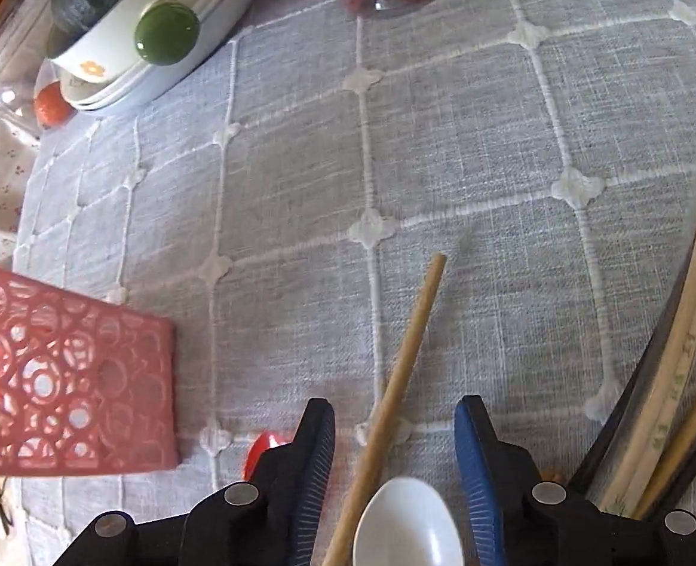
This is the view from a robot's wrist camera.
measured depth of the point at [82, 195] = 25.9 cm
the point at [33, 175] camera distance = 32.9 cm
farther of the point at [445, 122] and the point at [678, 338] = the point at [445, 122]
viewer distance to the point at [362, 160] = 16.4 cm
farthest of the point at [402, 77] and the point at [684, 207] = the point at [402, 77]
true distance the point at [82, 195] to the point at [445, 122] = 24.6 cm
